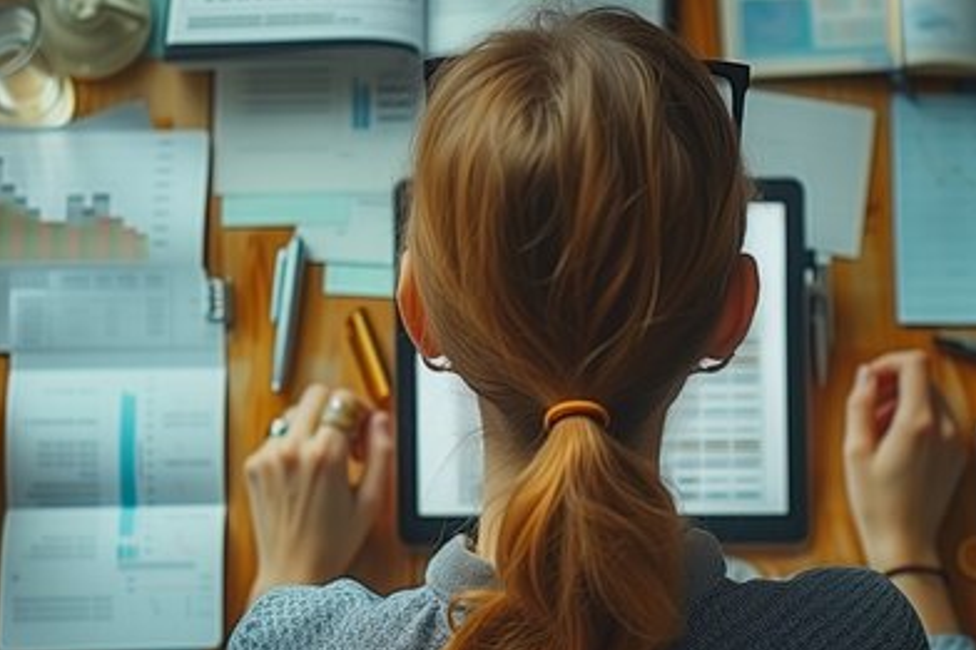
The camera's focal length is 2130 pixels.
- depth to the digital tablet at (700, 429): 52.4 in
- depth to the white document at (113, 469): 53.2 in
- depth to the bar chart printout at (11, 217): 54.7 in
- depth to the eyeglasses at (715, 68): 42.4 in
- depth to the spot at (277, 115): 55.2 in
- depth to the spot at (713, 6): 55.6 in
